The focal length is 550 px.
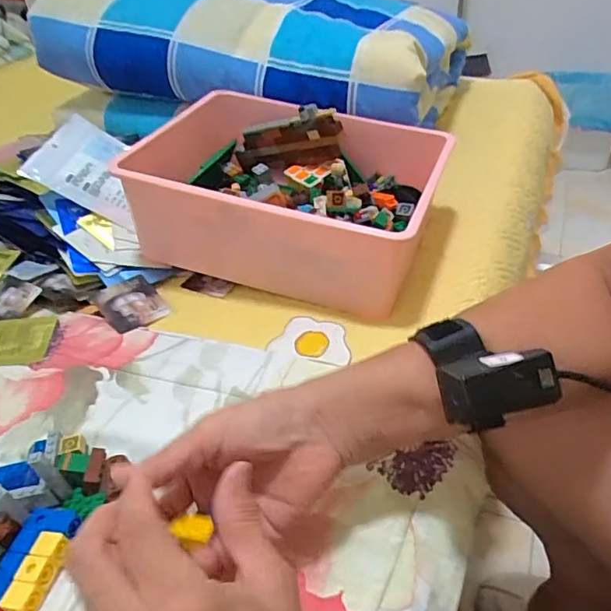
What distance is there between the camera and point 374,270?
506 millimetres

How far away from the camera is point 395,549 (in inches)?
13.97

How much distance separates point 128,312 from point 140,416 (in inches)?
5.63

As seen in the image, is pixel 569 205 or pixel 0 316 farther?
pixel 569 205

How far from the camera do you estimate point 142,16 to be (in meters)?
0.825

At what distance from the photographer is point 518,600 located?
707 millimetres

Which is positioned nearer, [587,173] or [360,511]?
[360,511]

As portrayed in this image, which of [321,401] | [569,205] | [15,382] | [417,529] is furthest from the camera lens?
[569,205]

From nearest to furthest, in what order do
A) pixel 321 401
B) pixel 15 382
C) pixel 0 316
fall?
pixel 321 401 < pixel 15 382 < pixel 0 316

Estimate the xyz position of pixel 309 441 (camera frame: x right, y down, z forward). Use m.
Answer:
(0.003, 0.080, 0.318)

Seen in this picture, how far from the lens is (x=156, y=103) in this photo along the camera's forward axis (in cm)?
77.8

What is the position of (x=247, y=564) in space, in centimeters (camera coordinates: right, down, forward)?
(-2.7, 12.2, 25.5)

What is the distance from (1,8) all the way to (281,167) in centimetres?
210.3

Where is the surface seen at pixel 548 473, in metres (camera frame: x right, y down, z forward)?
(0.181, 0.125, 0.392)

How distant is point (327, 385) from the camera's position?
1.089ft

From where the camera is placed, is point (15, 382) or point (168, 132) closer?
point (15, 382)

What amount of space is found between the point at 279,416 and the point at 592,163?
5.713ft

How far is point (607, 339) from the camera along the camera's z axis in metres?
0.329

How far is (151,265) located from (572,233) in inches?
55.41

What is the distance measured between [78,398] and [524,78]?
98.9 cm

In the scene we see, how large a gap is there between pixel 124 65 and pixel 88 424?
572 mm

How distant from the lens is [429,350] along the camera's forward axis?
340 millimetres

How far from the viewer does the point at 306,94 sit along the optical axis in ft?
2.238
